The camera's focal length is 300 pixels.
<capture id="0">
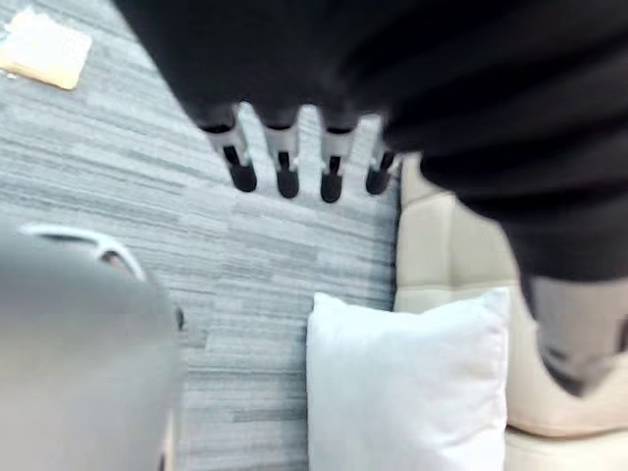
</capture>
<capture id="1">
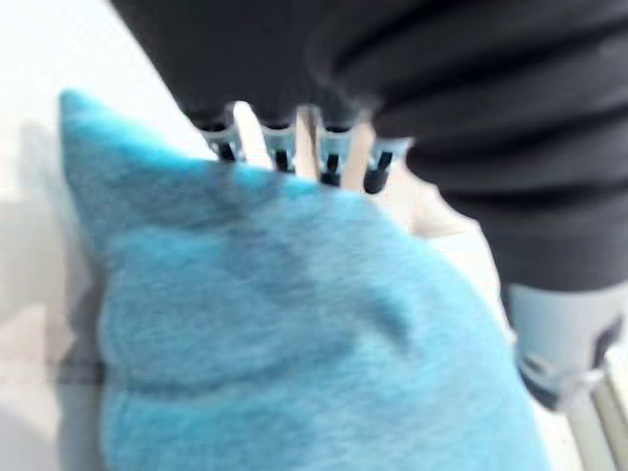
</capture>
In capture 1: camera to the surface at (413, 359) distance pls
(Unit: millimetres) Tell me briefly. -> Maybe 91 mm.
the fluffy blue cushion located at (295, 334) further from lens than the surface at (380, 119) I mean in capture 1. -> Yep.
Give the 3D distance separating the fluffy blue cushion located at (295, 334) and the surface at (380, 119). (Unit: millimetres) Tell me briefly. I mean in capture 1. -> I get 59 mm.
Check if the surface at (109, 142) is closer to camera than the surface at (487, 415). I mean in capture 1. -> Nope.
